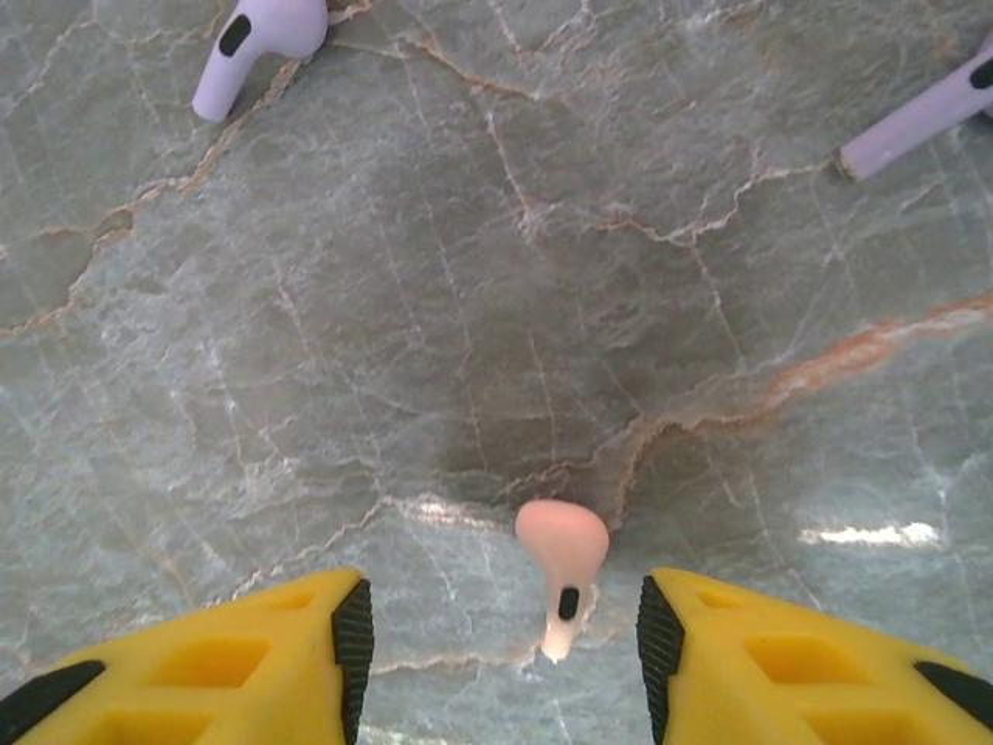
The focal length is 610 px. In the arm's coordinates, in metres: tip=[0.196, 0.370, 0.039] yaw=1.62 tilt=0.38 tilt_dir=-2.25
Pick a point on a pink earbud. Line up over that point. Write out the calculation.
Pink earbud: pixel (559, 567)
Where the gripper would land: (527, 553)
Error right in the picture ~ 0.006 m
Error up in the picture ~ -0.001 m
Picture right, in the arm's axes = (cos(yaw), sin(yaw)) = (cos(1.62), sin(1.62)) = (-0.049, 0.999)
Picture up, in the arm's axes = (-sin(yaw), cos(yaw)) = (-0.999, -0.049)
Move = error right * picture right + error up * picture up = 0.006 * (-0.049, 0.999) + (-0.001) * (-0.999, -0.049) = (0.001, 0.006) m
New position = tip + move = (0.196, 0.370) + (0.001, 0.006) = (0.197, 0.376) m
Length of the move = sqrt(0.001**2 + 0.006**2) = 0.006 m
Already lined up (within 0.02 m)? 0.006 < 0.02, so yes
